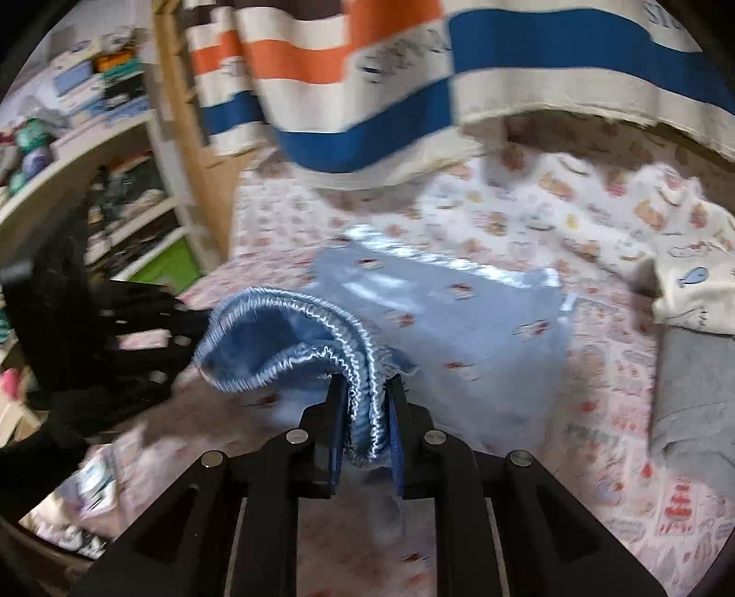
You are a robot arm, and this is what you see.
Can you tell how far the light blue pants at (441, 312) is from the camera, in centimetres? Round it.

25 cm

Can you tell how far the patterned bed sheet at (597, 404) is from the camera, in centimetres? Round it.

16 cm

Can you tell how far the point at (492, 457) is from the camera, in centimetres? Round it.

7 cm

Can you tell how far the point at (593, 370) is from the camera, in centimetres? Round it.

19 cm

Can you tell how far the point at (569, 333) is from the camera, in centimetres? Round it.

23 cm

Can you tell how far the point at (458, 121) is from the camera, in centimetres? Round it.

21 cm

